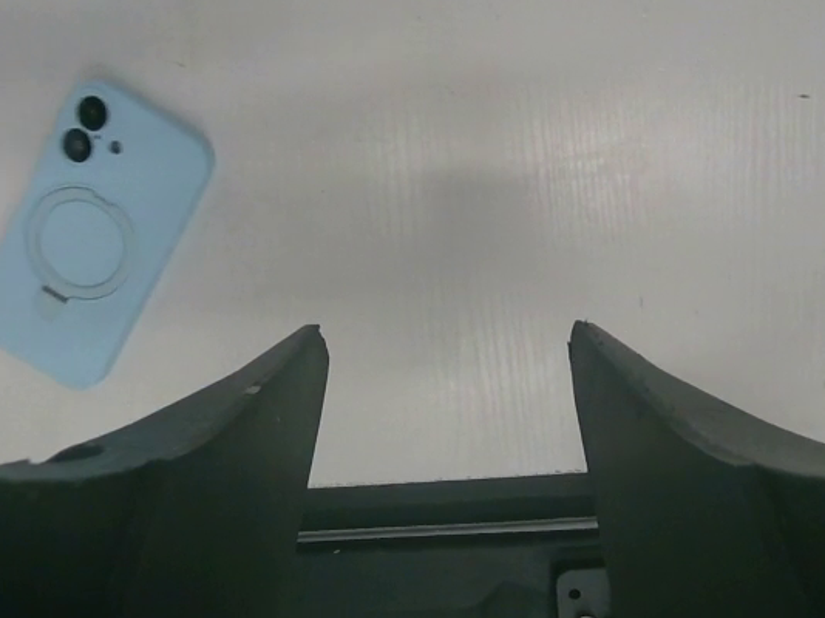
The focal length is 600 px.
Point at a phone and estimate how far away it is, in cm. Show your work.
Pixel: (122, 172)
Endpoints: (22, 200), (160, 270)
Apparent size = √((160 − 22)² + (270 − 200)²) = 155 px
True size ≈ 7.5 cm
Distance from the camera = focal length × true size ÷ apparent size = 600 × 7.5 ÷ 155 = 29.0 cm
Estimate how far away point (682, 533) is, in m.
0.078
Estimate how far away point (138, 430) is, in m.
0.085
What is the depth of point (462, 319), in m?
0.302
